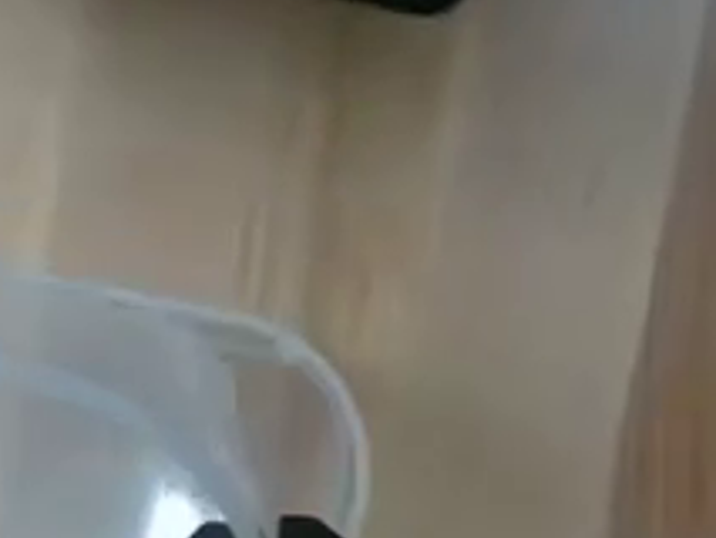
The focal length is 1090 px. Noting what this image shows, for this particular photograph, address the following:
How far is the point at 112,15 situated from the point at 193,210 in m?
0.050

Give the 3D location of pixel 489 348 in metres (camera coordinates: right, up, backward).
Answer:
(0.028, -0.018, -0.244)

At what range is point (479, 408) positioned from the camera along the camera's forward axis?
0.801 ft

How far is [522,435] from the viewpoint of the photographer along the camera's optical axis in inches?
9.57

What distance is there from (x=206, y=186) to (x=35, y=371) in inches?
2.31

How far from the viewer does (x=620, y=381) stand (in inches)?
9.48

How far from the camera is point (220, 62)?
25.3 centimetres

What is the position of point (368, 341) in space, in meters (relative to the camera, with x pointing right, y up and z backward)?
(0.002, -0.016, -0.247)

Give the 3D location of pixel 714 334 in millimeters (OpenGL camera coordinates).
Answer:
(72, -14, -239)

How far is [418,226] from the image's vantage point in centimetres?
24.7

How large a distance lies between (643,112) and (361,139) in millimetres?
59

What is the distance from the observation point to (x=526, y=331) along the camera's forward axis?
0.243 metres

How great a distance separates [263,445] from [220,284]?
1.52 inches

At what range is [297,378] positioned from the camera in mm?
249

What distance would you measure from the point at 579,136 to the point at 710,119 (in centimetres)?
2.6

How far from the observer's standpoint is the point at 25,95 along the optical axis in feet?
0.837

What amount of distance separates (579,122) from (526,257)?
0.099ft

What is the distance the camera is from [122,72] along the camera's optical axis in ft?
0.833
